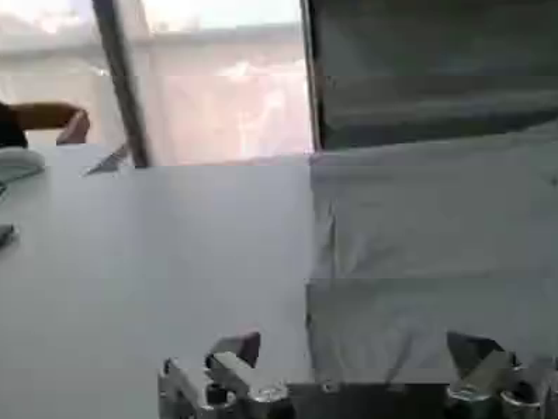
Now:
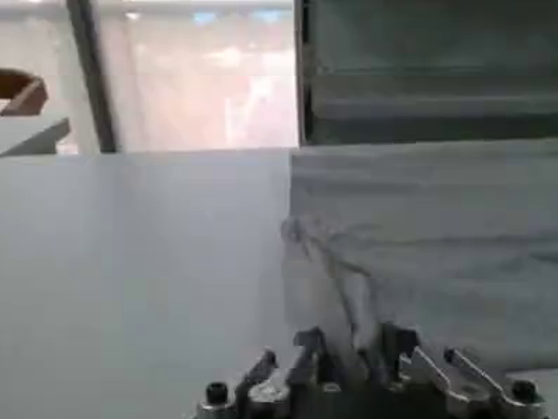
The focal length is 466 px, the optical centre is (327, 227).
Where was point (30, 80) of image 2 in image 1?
[75, 111]
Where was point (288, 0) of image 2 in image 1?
[297, 23]
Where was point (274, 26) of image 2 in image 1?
[286, 45]
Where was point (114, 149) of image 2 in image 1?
[147, 167]
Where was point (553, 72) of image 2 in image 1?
[542, 71]
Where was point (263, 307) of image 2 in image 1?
[298, 257]
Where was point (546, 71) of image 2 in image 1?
[536, 70]
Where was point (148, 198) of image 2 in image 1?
[206, 197]
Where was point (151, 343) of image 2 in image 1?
[230, 280]
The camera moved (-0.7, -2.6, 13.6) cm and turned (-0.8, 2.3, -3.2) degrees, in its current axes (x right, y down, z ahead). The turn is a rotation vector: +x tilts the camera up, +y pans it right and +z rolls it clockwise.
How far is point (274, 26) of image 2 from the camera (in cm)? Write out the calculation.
Same point in image 1: (286, 45)
Lens distortion: small
Without the rotation = (286, 45) rotated by (0.8, -2.3, 3.2) degrees = (277, 34)
Shift in y = 34 - 26 = 8 px, too small to triangulate
Depth ~ 146.8 cm
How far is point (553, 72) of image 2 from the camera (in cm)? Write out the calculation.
Same point in image 1: (542, 71)
Lens distortion: small
Without the rotation = (542, 71) rotated by (0.8, -2.3, 3.2) degrees = (529, 78)
Shift in x = 529 - 553 = -24 px
Pixels from centre = 529 - 327 = 202 px
Depth = (focal length * move right - pixels from centre * move ahead) / shift = (466 * (-0.7) - 202 * 13.6) / (-24) = (-326.2 - 2747.2) / (-24) = -3073.4 / (-24) = 128.1 cm
